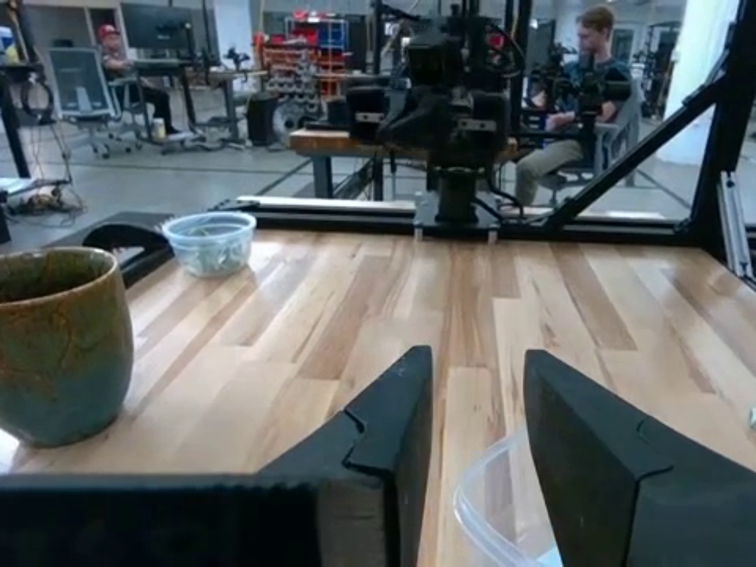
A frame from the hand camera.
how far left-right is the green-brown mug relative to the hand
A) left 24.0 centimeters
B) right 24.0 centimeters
A) left 24.0 centimeters
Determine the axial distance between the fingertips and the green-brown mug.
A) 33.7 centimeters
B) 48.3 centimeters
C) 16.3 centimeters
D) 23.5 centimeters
C) 16.3 centimeters
